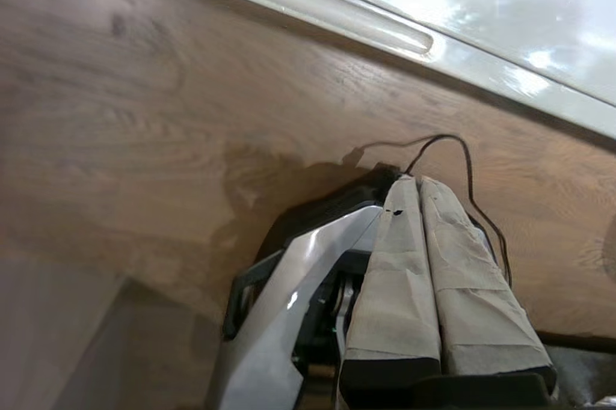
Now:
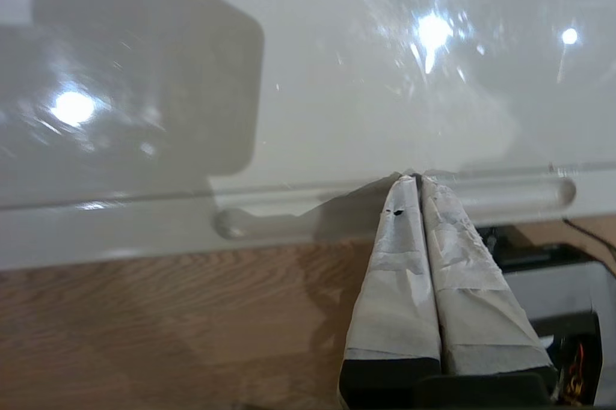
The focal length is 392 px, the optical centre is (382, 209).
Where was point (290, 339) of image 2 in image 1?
[194, 228]
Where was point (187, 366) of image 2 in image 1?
[80, 222]
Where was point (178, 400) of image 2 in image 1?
[60, 253]
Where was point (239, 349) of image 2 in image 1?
[140, 221]
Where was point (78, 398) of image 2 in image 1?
out of view
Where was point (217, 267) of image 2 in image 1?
[142, 133]
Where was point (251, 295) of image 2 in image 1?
[167, 172]
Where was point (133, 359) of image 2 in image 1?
[23, 197]
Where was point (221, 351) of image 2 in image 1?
[121, 218]
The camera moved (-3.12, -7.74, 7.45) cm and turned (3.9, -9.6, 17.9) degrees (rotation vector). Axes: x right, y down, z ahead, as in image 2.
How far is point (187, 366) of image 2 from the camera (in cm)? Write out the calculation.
In image 1: (80, 222)
Lens distortion: small
With the camera's turn undone = (80, 222) rotated by (-3.9, 9.6, -17.9) degrees = (190, 320)
Parallax in y = 320 - 366 = -46 px
Pixels from centre = 320 - 209 = 111 px
Depth = (focal length · move down - pixels from centre · move ahead) / parallax = (392 · (-7.74) - 111 · 7.45) / (-46) = (-3034.08 - 826.95) / (-46) = -3861.03 / (-46) = 83.9 cm
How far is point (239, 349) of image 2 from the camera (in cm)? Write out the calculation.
In image 1: (140, 221)
Lens distortion: small
With the camera's turn undone = (140, 221) rotated by (-3.9, 9.6, -17.9) degrees = (238, 304)
Parallax in y = 304 - 349 = -45 px
Pixels from centre = 304 - 209 = 95 px
Depth = (focal length · move down - pixels from centre · move ahead) / parallax = (392 · (-7.74) - 95 · 7.45) / (-45) = (-3034.08 - 707.75) / (-45) = -3741.83 / (-45) = 83.2 cm
